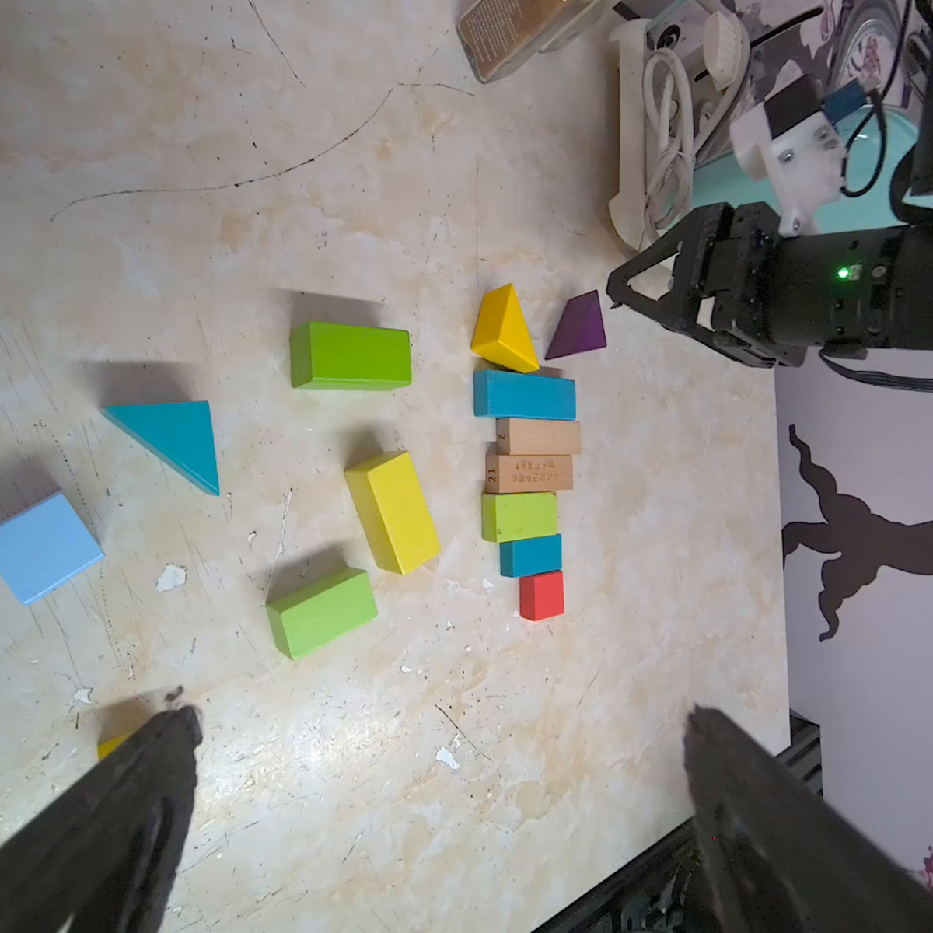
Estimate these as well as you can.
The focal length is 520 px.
Operator: Facing the same way as the lens, would the light-blue block at x=39, y=546 be off to your left or right? Return JSON.
Robot: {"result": "left"}
Operator: If the light-blue block at x=39, y=546 were pushed directly away from the centre of the photo, which way would it move in the image, left or right? Return JSON.
Robot: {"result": "left"}
